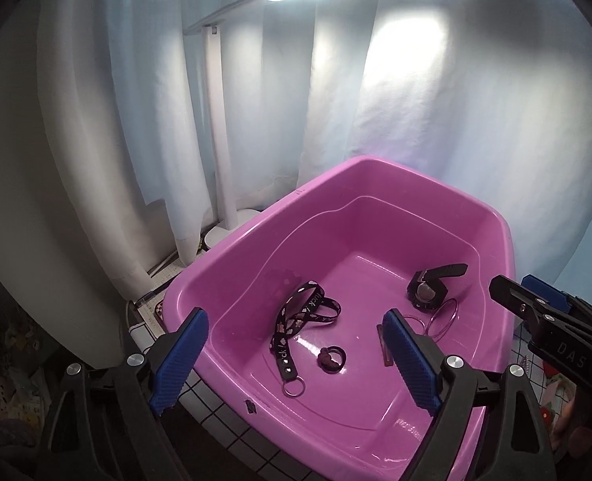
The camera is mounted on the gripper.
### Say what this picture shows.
It shows a pink plastic tub holding a few small, mostly dark items, with pale curtains behind it and black and blue gripper fingers in the foreground.

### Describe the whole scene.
A glossy pink plastic tub sits on a tiled surface with a few small items inside, including a black strap with white printing and a metal ring. Pale curtains hang behind it, with light shining on them from above. Black gripper fingers with blue pads reach in from the bottom and right edges.

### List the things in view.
A pink tub, a black printed lanyard, a small black ring-shaped item, a black device, a thin loop, pale curtains, a tiled surface and black gripper fingers with blue pads.

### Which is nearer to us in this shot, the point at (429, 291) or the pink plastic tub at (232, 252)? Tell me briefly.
The closer one is the pink plastic tub.

